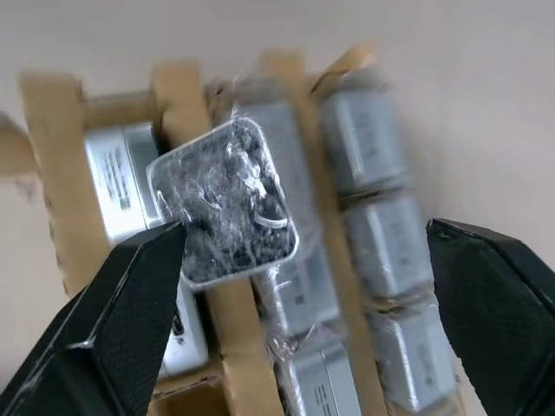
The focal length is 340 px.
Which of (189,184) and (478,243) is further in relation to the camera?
(189,184)

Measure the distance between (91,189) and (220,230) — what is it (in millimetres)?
51

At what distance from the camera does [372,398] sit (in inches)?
5.50

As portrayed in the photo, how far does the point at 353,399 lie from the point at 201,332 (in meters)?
0.062

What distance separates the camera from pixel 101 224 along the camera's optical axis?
117 mm

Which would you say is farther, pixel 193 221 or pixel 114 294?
pixel 193 221

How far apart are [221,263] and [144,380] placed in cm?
4.3

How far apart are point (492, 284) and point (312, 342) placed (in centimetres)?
7.1

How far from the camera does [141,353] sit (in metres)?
0.067

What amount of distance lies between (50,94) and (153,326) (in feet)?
0.310

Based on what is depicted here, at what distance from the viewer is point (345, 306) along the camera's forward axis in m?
0.141

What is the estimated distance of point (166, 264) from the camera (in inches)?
3.27

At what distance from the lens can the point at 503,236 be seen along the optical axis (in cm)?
7.6

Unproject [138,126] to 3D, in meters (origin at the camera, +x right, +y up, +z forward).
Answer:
(-0.046, 0.028, 0.117)

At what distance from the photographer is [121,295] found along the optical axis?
6.2 centimetres

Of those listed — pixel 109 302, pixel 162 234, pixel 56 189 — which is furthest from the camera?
pixel 56 189

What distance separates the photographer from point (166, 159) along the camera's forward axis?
0.360 feet

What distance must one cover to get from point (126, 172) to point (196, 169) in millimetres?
26

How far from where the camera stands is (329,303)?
126 mm

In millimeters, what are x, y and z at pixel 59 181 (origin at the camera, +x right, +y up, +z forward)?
(-72, 9, 115)

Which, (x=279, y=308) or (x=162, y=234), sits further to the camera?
(x=279, y=308)

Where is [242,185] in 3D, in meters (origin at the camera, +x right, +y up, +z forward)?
(-0.009, 0.007, 0.102)

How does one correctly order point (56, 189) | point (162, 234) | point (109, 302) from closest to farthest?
point (109, 302) → point (162, 234) → point (56, 189)
